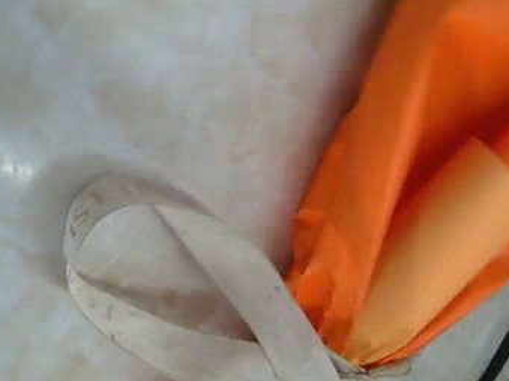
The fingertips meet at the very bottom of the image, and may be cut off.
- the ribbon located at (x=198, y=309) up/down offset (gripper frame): down: 12.4 centimetres
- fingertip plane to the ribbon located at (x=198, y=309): 15.3 centimetres
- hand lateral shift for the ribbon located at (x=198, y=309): left: 1.1 centimetres
